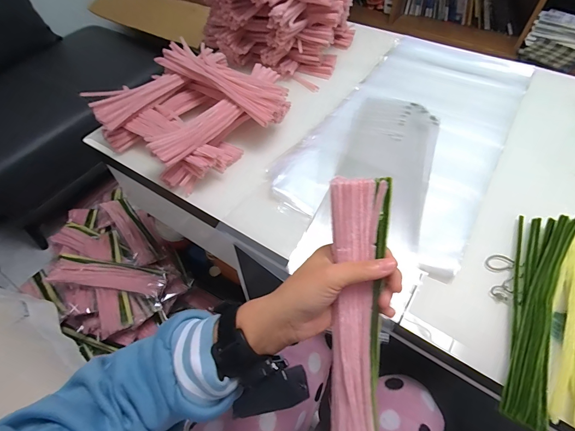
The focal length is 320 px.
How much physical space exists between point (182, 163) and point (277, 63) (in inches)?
14.66

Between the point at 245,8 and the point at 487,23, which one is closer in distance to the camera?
the point at 245,8

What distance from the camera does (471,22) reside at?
2.080m

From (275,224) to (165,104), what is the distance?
0.338m

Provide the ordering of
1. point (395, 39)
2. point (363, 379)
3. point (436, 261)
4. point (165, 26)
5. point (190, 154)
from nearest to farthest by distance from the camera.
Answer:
1. point (363, 379)
2. point (436, 261)
3. point (190, 154)
4. point (395, 39)
5. point (165, 26)

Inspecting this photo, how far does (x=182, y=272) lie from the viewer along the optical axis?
3.019 feet

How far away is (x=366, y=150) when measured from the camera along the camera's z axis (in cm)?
57.7

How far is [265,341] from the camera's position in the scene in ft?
0.913

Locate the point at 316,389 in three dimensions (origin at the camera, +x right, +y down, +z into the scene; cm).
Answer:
(4.3, 26.3, 48.2)

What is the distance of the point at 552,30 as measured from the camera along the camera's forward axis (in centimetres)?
168.7

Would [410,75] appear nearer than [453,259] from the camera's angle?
No

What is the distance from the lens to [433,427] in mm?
432

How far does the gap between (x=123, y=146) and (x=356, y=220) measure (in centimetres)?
53.4

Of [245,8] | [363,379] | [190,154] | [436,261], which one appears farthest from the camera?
[245,8]

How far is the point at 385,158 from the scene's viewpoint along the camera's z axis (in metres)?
0.571

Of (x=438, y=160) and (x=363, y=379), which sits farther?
(x=438, y=160)

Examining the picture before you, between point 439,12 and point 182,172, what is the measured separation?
238.2cm

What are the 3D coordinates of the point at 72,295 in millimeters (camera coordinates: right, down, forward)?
(-597, 222, 877)

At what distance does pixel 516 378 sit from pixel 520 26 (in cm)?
236.9

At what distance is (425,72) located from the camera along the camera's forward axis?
0.740m

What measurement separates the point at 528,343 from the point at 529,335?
0.010 m

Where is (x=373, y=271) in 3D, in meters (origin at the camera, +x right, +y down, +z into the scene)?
(0.070, 0.046, 0.264)

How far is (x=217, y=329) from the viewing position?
0.957 ft
